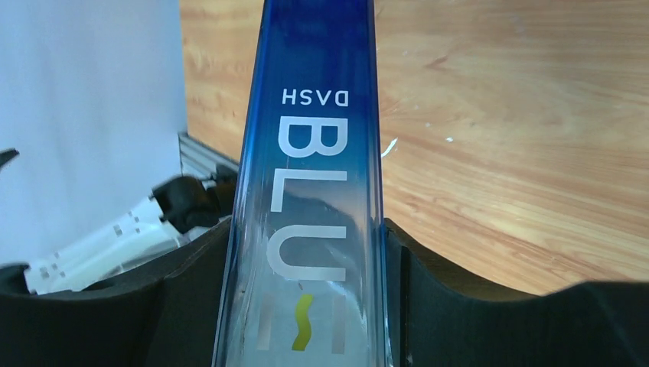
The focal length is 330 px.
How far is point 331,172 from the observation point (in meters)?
0.130

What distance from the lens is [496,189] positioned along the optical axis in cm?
28.8

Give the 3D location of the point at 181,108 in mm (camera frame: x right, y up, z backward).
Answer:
(-333, 172, -778)

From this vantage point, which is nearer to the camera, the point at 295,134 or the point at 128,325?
the point at 128,325

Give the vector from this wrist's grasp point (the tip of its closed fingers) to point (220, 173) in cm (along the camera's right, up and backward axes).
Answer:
(-19.8, 3.6, -51.5)

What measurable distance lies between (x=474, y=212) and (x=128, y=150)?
2.405 feet

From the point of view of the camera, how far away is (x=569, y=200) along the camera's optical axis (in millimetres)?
250

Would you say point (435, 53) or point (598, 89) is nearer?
point (598, 89)

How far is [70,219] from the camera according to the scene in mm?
707

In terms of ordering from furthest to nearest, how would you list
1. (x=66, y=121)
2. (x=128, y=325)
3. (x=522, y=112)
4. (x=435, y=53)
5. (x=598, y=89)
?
(x=66, y=121) > (x=435, y=53) > (x=522, y=112) > (x=598, y=89) > (x=128, y=325)

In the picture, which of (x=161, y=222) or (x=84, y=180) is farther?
(x=84, y=180)

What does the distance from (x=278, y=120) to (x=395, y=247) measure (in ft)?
0.234

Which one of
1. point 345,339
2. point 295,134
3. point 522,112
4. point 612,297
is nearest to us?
point 612,297

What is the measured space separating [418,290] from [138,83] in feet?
2.581

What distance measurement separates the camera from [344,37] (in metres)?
0.160

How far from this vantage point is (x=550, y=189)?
0.844ft

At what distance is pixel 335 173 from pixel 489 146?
0.211 m

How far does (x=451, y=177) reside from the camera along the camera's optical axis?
1.038 feet

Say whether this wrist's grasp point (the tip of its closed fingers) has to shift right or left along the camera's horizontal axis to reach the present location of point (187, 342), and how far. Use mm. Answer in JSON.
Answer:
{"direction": "left", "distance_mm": 30}

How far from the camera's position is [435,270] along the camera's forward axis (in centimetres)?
8.5

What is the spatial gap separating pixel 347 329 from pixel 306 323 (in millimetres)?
14

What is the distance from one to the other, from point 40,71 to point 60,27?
8.9cm

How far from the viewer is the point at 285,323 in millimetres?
112

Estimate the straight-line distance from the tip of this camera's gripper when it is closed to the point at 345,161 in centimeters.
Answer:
3.6

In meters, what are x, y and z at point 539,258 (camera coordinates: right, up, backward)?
(0.183, -0.065, -0.273)

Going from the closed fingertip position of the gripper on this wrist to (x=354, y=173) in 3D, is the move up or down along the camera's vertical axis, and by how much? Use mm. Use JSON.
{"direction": "up", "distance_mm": 23}

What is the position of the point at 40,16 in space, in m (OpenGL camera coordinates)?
(-0.492, 0.290, -0.573)
